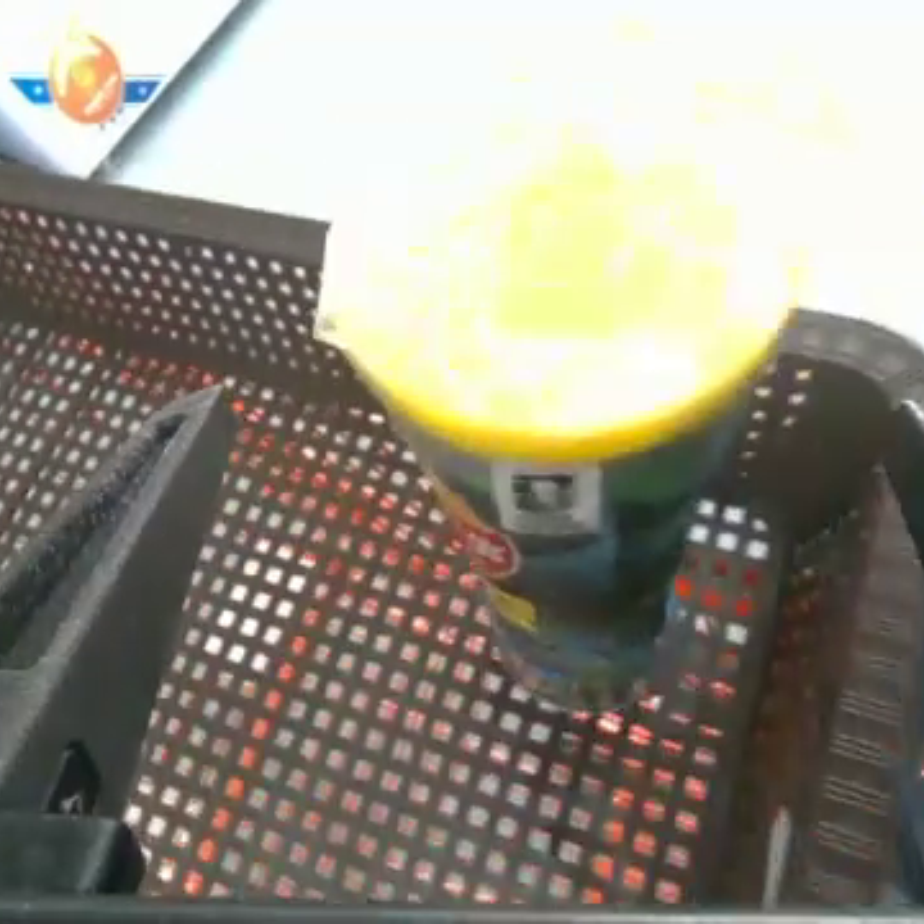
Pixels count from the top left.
the yellow lid grip opening - 2.2 inches
